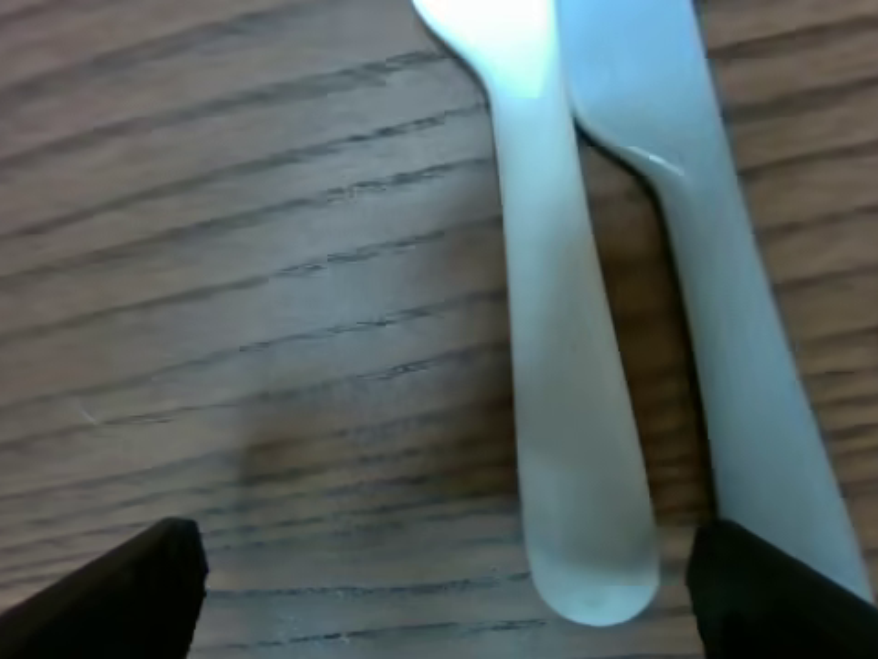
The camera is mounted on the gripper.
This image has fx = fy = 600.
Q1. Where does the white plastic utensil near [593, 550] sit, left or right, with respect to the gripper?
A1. Right.

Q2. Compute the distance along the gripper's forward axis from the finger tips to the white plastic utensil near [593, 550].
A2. 1 centimetre.

